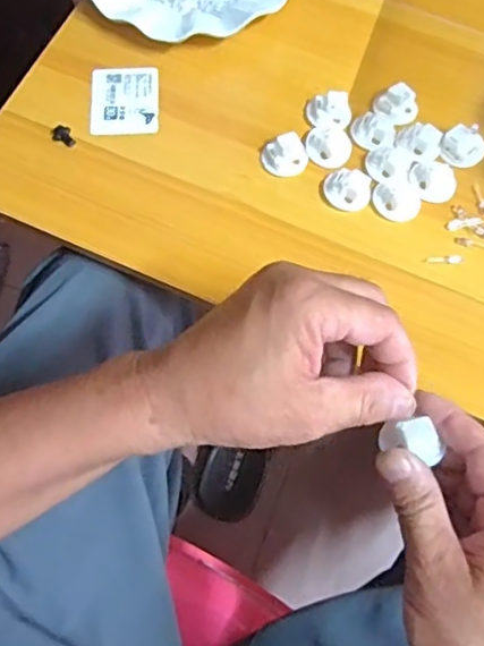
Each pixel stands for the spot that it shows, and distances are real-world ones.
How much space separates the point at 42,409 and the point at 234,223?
20.4 cm

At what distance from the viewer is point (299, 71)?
49.4 centimetres

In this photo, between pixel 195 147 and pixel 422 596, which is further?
pixel 195 147

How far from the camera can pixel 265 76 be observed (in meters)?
0.493

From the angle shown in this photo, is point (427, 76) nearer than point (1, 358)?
No

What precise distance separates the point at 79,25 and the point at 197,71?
0.330 feet

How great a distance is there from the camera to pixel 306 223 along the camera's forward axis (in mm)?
453

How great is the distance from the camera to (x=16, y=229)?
36.23 inches

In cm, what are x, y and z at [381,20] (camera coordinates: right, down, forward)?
(11.2, -24.3, 50.6)

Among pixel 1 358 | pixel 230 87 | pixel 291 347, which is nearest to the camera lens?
pixel 291 347

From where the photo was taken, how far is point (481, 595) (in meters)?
0.294

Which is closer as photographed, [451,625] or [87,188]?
[451,625]

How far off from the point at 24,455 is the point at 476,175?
0.354 m

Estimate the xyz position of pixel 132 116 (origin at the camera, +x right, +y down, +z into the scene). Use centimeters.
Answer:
(-8.2, -15.4, 47.7)

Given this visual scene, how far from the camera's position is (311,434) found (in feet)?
0.963

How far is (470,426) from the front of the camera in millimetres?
327

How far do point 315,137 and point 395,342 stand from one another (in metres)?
0.209

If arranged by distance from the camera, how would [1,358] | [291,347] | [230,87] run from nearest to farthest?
1. [291,347]
2. [1,358]
3. [230,87]

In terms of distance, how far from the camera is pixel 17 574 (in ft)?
1.401

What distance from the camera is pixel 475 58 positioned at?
19.66 inches

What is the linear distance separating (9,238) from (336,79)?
0.594 metres

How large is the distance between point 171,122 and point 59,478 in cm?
27.7

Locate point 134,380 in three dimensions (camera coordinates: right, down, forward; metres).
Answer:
(-0.049, 0.025, 0.300)
